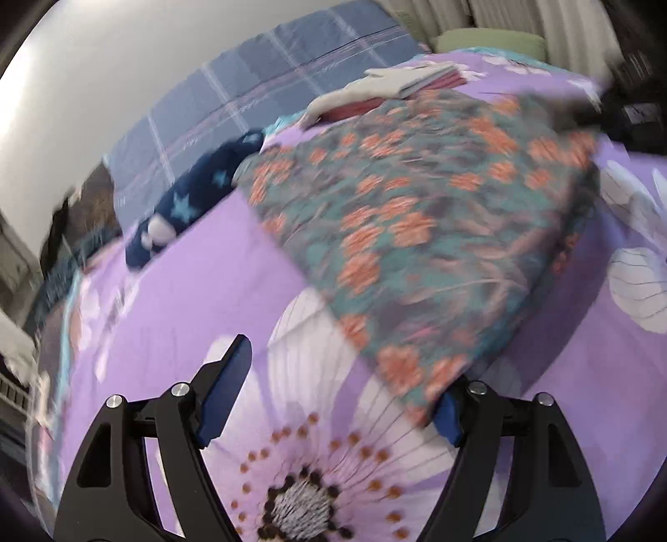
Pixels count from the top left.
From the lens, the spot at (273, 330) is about 159 millimeters away.
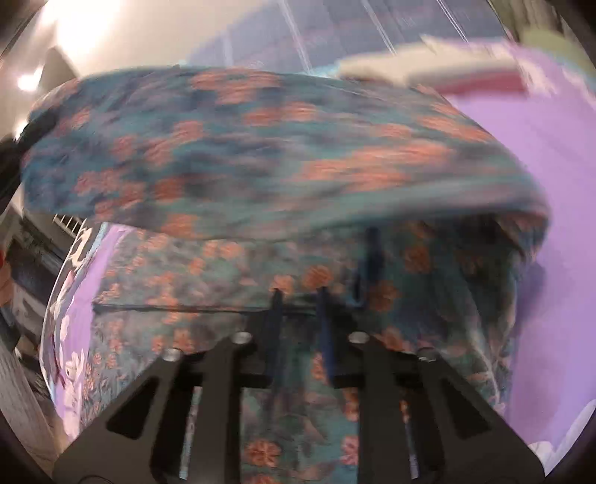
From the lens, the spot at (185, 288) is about 186 millimeters away.
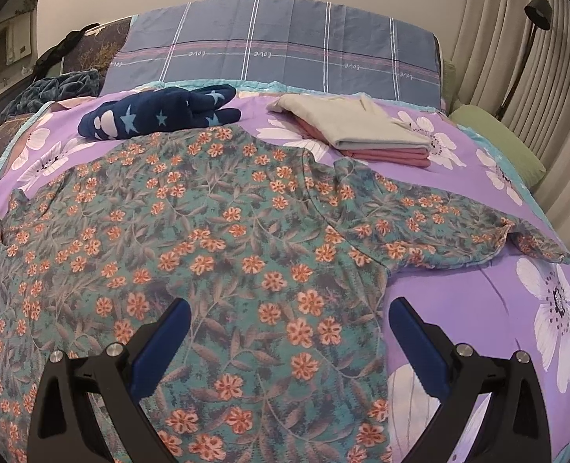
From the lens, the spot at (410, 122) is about 555 millimeters away.
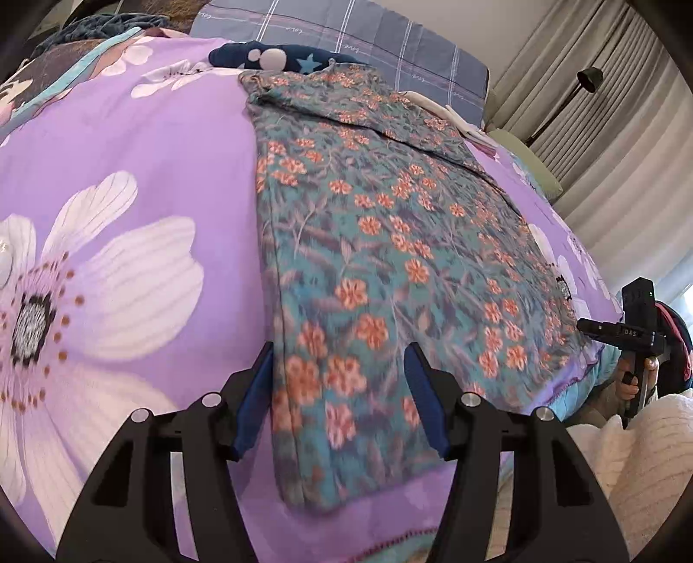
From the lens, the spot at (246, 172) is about 176 millimeters away.
